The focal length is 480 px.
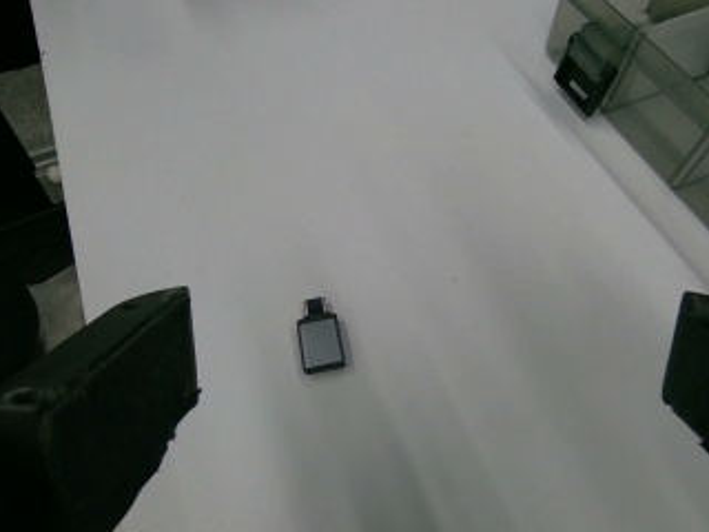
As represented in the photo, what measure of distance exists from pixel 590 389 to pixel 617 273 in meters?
0.048

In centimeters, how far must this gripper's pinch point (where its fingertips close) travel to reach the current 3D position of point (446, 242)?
8.3

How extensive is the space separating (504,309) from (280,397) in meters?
0.086

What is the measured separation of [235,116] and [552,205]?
151 millimetres

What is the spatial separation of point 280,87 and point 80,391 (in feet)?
0.680

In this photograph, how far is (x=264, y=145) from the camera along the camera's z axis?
0.730 feet

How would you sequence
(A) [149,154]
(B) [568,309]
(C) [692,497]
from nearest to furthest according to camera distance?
(C) [692,497] → (B) [568,309] → (A) [149,154]

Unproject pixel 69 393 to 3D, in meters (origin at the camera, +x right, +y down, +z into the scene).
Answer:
(-0.034, 0.015, 0.059)

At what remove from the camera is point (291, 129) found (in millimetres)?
226

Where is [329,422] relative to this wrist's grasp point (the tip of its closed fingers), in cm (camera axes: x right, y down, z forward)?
(-2.3, 4.5, 4.9)

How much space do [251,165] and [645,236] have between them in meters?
0.168

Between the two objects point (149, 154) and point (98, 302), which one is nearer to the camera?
point (98, 302)

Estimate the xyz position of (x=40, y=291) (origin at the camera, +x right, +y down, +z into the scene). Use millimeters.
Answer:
(-195, 16, 309)

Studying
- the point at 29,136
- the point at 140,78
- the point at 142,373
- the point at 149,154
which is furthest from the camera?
the point at 29,136

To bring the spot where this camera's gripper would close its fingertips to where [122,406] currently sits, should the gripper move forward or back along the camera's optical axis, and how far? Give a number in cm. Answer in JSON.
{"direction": "back", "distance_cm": 4.3}

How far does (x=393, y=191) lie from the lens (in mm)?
204

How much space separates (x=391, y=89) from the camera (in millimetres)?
234

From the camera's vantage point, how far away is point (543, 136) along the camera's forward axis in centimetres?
21.2

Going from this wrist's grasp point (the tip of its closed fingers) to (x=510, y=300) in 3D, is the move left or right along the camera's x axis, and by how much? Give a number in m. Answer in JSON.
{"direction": "right", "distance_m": 0.043}

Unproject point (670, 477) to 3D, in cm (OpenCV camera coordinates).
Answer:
(9.8, 6.6, 14.3)

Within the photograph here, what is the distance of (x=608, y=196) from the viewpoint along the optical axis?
19.4 centimetres

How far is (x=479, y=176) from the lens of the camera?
0.671ft

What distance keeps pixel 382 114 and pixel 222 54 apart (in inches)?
3.77

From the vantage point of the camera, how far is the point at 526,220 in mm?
192

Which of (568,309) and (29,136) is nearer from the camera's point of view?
(568,309)

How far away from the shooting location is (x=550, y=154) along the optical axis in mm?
207

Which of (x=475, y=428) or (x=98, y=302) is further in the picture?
(x=98, y=302)
